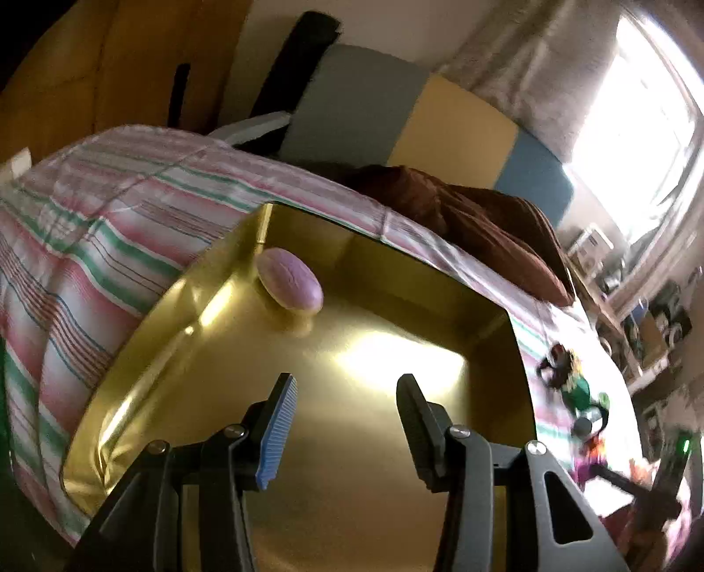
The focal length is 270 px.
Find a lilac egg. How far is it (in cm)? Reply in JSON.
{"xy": [287, 279], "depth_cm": 21.1}
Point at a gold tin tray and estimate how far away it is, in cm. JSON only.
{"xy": [346, 503], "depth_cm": 14.0}
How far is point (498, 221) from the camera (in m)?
0.574
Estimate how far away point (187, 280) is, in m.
0.153
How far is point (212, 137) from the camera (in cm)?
47.3
